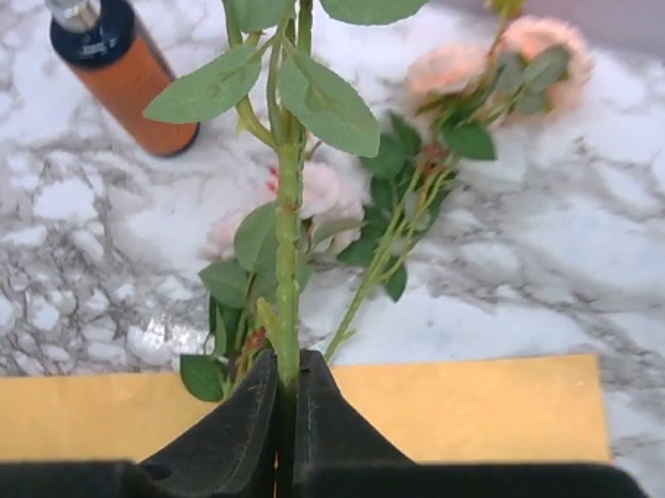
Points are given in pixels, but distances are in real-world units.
The distance of the spot at column 481, row 273 from the spot at column 94, row 75 is about 29.5 cm.
In this image, the depth of the spot at column 328, row 256 is roughly 43.3 cm.
The spot at column 540, row 327 is at a depth of 40.8 cm.
Measured from the camera, the spot at column 336, row 235 is 41.3 cm away.
